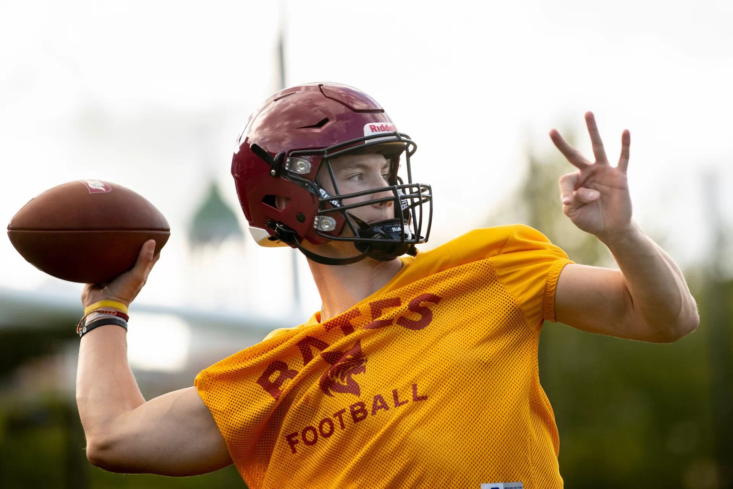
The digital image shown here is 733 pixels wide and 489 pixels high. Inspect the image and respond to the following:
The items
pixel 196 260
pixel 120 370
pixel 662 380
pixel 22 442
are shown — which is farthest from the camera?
pixel 196 260

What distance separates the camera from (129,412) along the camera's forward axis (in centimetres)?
474

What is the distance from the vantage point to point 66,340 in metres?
19.4

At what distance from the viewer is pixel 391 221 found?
4.69 meters

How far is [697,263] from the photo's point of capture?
40469 mm

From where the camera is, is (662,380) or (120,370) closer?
(120,370)

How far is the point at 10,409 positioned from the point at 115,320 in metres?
15.7

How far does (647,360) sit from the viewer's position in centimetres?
4231

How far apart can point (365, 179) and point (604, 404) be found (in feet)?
124

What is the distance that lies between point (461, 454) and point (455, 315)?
19.1 inches

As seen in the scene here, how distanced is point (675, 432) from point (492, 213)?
898 cm

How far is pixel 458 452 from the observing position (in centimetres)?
405

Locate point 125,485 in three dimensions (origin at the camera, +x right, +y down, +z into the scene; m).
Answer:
(-3.68, 3.68, 22.20)

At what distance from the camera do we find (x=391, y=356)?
4.34m

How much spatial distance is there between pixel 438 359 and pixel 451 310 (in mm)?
220

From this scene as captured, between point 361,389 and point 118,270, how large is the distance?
146 cm

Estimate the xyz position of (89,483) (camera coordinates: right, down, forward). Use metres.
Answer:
(-4.14, 3.56, 21.64)

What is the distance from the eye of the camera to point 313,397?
441 cm

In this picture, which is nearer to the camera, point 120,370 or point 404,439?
point 404,439

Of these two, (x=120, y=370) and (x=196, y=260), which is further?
(x=196, y=260)

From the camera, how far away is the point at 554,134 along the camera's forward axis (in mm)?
3852

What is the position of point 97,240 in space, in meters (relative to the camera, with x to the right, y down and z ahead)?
(-0.98, -0.01, 5.30)

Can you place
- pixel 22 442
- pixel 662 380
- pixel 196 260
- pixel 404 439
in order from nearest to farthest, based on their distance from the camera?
pixel 404 439 < pixel 22 442 < pixel 662 380 < pixel 196 260
